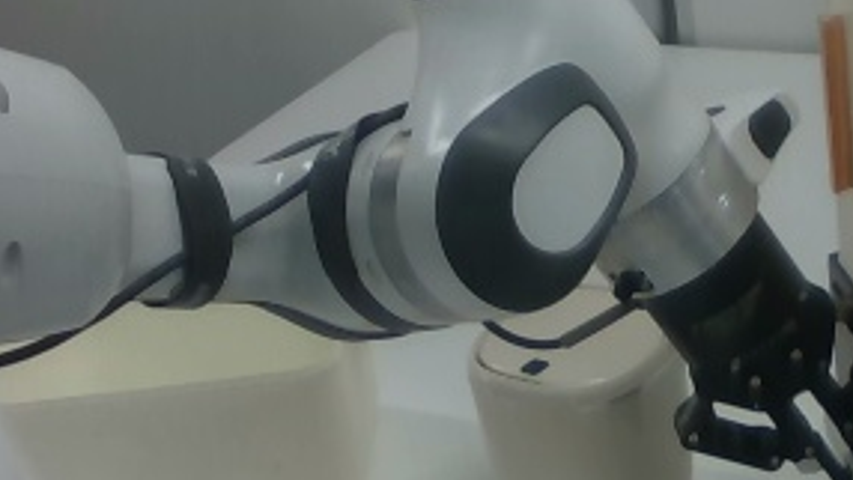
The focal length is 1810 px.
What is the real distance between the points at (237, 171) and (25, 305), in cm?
21.2
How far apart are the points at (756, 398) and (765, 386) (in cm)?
0.8
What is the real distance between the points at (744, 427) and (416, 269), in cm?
25.8
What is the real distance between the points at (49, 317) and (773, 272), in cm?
37.8
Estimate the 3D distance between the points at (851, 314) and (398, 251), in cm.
26.4
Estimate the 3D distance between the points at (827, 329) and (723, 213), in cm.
10.4
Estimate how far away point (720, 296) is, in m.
0.872
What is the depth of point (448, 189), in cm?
74.7
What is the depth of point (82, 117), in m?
0.621
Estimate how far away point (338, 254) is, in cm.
79.9
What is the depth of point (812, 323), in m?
0.918
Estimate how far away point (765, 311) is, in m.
0.883
